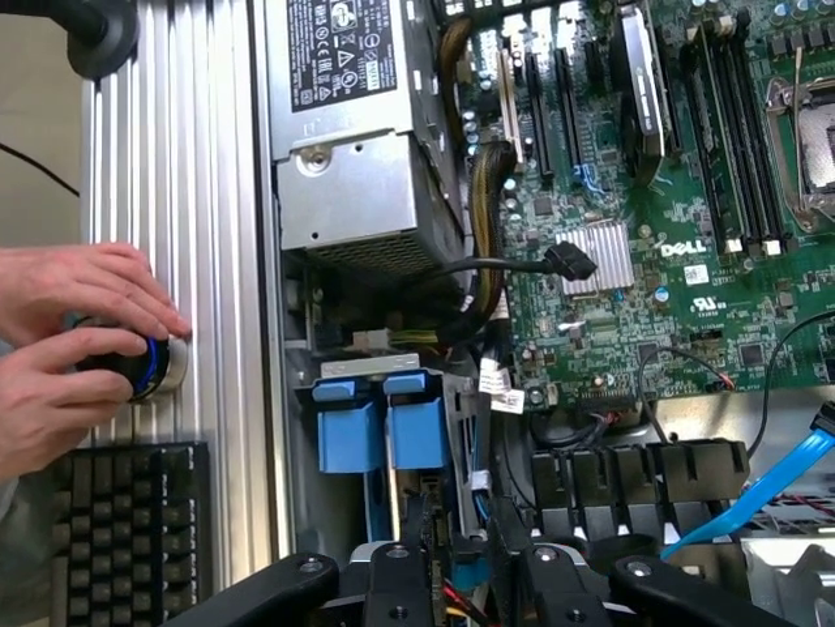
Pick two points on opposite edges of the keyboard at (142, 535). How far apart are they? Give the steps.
Real size ~ 12.1 cm
Opposite edges: (54, 535), (210, 535)
Size in pixels = 210 - 54 = 156 px
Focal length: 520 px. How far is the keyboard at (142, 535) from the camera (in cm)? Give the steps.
Depth = focal length * real size / size in pixels = 520 * 12.1 / 156 = 40.3 cm
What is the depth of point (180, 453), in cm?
38.5
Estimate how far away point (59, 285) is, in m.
0.361
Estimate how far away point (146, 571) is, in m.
0.367
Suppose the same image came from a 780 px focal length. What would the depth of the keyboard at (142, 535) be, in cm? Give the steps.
Depth = focal length * real size / size in pixels = 780 * 12.1 / 156 = 60.5 cm
